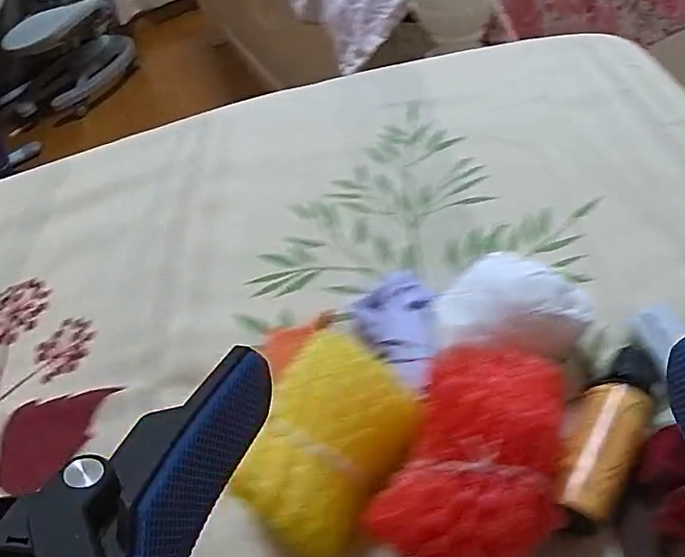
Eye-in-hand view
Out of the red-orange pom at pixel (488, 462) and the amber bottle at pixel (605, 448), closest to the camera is the red-orange pom.
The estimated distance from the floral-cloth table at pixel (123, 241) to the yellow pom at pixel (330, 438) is 8.8 in.
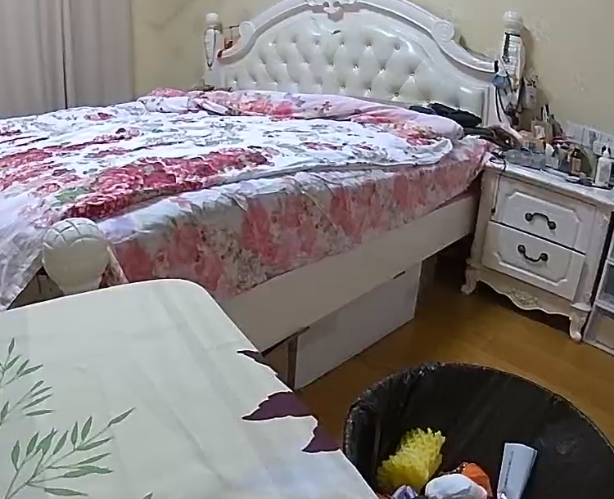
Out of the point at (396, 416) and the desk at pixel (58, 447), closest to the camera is the desk at pixel (58, 447).
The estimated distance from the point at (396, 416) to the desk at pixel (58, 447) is 12.6 in.
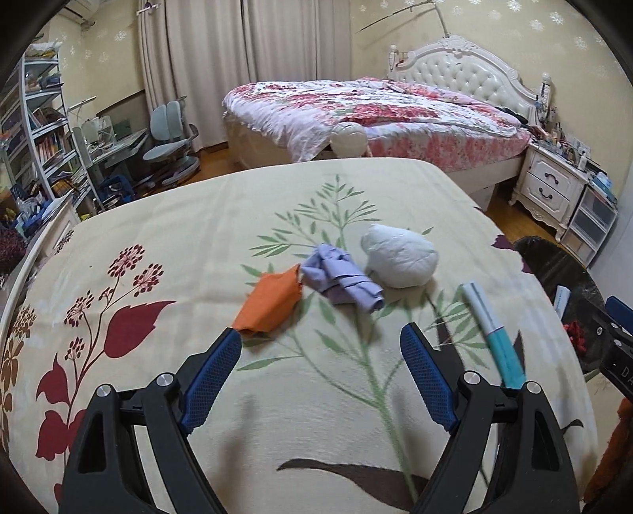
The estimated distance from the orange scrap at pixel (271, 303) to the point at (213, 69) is 112.1 in.
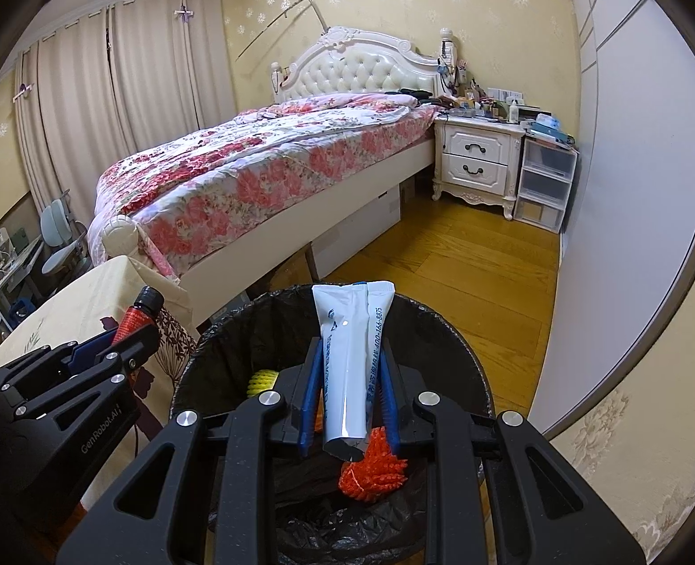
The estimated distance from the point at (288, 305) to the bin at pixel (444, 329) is 6.4 in.
